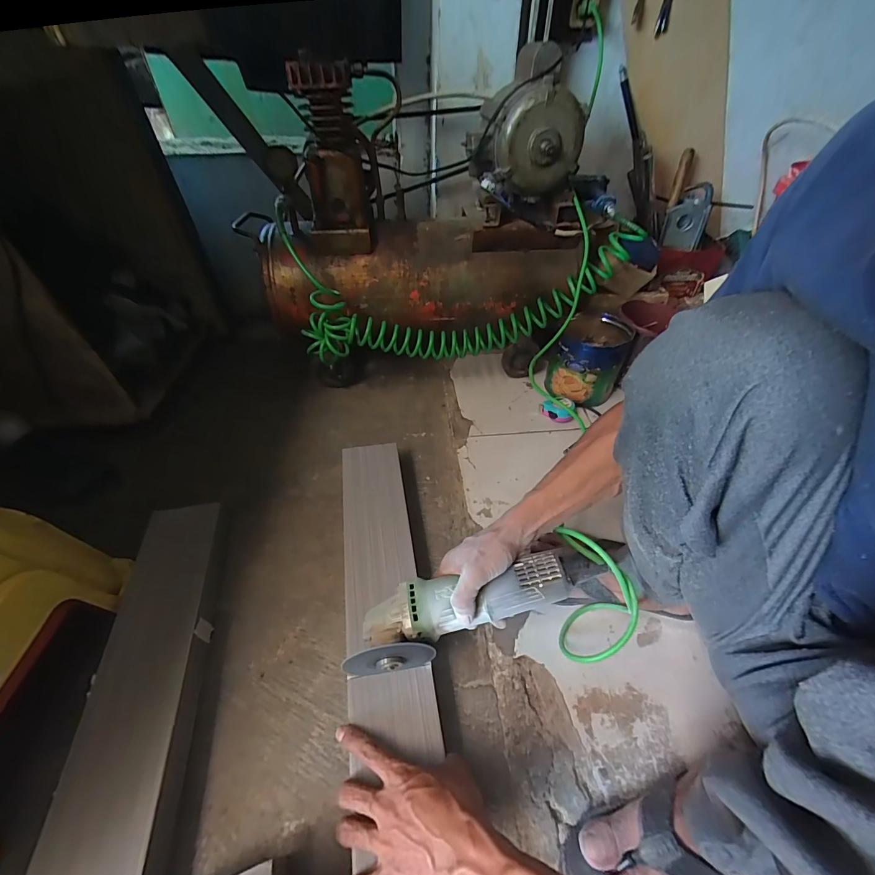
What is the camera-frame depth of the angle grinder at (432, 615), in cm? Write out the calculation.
Edges: (342, 664), (561, 560)
Actual size parallel to the image plane ≈ 28.4 cm
Apparent size = √((561 − 342)² + (664 − 560)²) = 242 px
Focal length ≈ 390 px
Depth = focal length × actual size / apparent size = 390 × 28.4 / 242 = 45.8 cm
